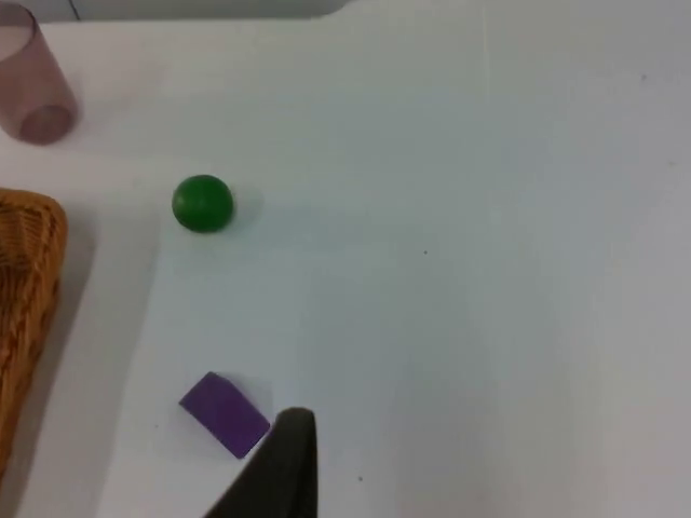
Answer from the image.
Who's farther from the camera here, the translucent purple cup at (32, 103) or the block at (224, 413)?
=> translucent purple cup
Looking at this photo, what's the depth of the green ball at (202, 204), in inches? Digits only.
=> 19.2
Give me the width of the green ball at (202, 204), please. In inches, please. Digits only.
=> 1.8
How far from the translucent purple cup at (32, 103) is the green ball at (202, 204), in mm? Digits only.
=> 186
